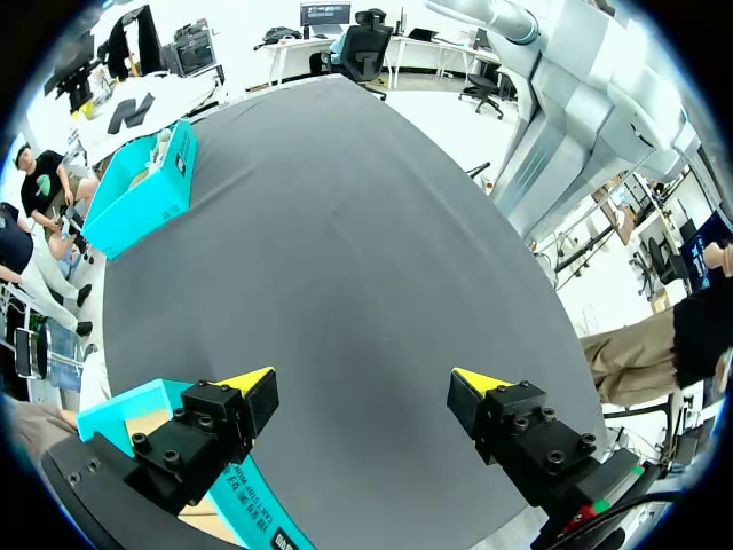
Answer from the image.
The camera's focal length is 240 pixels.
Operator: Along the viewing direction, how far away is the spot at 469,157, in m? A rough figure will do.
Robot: About 1.73 meters.
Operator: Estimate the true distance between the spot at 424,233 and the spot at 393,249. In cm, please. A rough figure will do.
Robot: About 7 centimeters.
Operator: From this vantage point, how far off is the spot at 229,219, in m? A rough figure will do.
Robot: About 0.43 meters.
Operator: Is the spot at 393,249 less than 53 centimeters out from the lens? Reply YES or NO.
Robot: YES.
